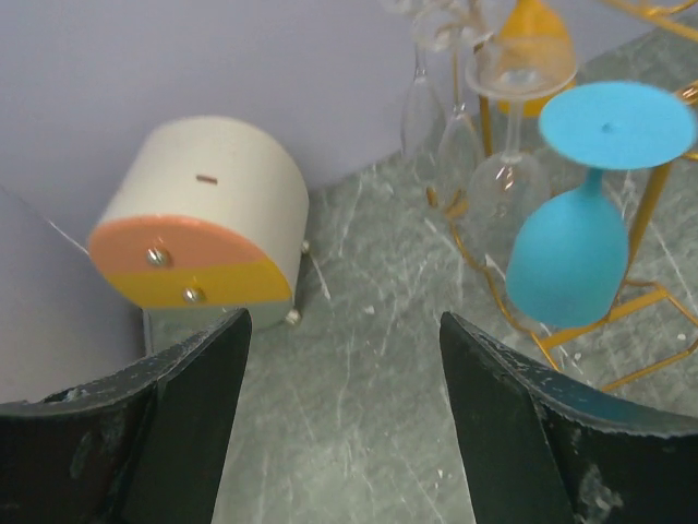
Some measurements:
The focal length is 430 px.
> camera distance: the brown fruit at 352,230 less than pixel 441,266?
This photo doesn't show any brown fruit.
> Give a pixel on the rack, and its distance along the optical axis in cm.
645,205, 30.7 cm
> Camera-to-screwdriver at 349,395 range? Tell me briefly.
The camera can't see the screwdriver from here.
